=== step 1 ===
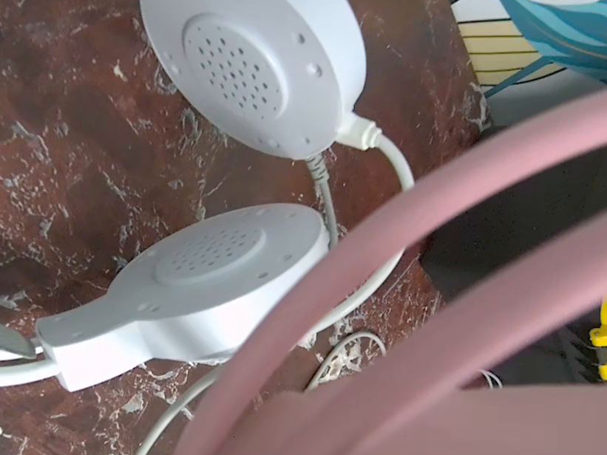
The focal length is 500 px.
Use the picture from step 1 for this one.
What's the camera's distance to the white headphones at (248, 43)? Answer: 7.9 inches.
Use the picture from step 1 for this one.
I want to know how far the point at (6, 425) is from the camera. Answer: 7.7 inches.
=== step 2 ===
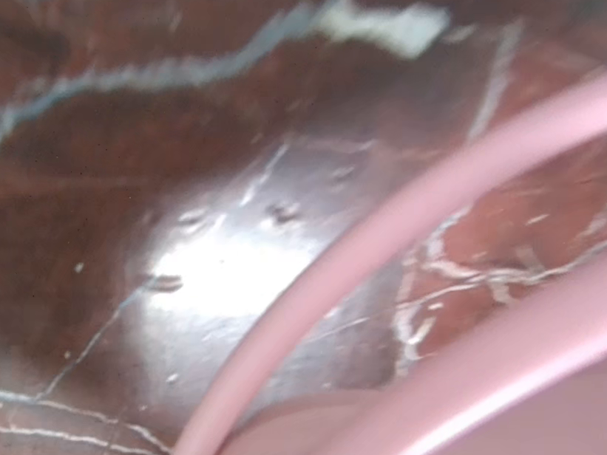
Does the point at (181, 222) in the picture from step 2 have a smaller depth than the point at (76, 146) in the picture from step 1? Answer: Yes.
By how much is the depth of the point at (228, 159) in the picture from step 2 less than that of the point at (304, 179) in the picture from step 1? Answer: 10.1 inches.
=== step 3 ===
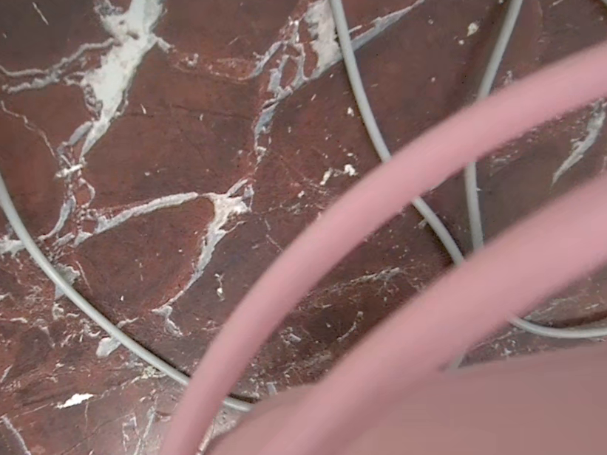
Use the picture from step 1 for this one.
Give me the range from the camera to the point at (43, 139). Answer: 8.0 inches.
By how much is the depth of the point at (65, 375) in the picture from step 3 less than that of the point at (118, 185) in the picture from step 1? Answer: 1.9 inches.
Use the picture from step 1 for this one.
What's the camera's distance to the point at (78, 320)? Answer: 7.3 inches.
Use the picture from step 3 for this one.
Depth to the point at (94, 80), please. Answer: 7.4 inches.
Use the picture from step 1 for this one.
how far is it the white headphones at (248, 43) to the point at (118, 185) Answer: 3.5 inches.
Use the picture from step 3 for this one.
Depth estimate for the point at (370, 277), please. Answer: 9.1 inches.
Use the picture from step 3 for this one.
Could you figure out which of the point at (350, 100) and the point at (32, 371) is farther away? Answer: The point at (350, 100).
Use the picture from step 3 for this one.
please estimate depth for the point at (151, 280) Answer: 7.8 inches.
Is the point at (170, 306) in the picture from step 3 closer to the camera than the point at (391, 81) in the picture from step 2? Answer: No.
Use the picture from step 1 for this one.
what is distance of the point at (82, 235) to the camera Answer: 8.7 inches.
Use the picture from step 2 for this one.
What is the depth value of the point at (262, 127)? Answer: 3.5 inches.
